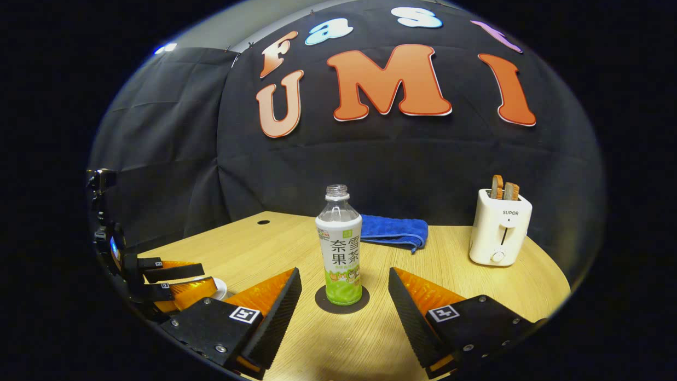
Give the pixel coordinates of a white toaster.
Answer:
(500, 229)

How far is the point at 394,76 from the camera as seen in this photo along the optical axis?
17.43 inches

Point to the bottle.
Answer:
(341,246)

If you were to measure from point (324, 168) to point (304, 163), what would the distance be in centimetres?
8.8

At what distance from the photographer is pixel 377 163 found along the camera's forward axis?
57.9cm

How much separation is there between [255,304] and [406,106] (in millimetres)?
610

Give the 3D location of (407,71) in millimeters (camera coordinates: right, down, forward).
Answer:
(225, -453, 422)

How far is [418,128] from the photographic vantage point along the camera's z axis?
48.7 cm

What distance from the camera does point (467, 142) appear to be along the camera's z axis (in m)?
0.44

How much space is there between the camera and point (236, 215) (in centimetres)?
88.1

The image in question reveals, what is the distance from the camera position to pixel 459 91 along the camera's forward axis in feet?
1.24

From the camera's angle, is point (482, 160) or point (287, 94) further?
point (287, 94)

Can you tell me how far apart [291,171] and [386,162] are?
1.236 ft

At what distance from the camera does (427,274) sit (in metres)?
0.30

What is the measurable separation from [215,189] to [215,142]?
30.3cm

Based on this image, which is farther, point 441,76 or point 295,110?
point 295,110

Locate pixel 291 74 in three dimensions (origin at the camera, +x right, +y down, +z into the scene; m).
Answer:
(-0.196, -0.544, 0.554)

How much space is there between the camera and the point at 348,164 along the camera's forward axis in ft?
2.01

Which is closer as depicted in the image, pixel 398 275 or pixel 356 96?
pixel 398 275
